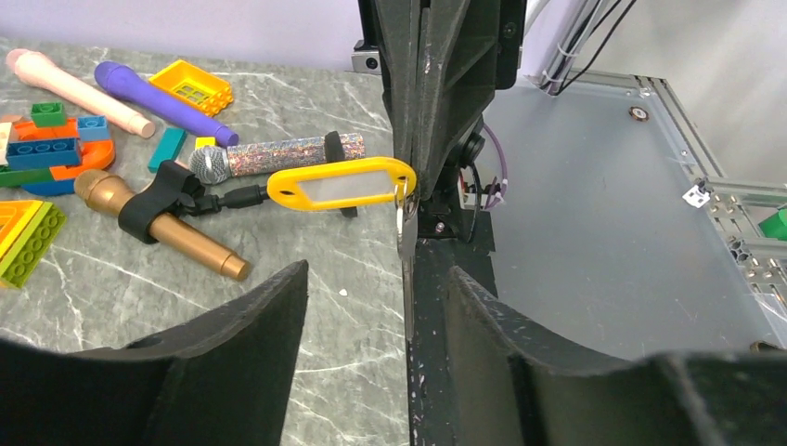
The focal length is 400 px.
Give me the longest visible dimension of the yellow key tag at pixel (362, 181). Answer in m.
~0.048 m
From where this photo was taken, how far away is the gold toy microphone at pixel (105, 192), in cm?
~46.4 cm
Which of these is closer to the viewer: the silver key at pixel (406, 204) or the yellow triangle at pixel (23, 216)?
The silver key
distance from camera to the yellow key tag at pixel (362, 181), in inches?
~4.9 in
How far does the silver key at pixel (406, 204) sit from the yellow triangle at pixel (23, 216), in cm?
~52.0 cm
